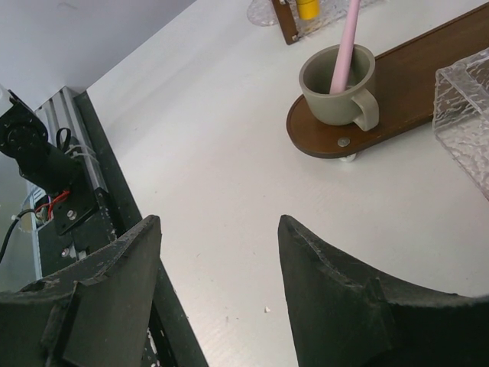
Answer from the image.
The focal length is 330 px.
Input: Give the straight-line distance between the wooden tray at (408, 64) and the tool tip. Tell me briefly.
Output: The straight-line distance between the gripper tips and the wooden tray at (408, 64) is 29.4 cm.
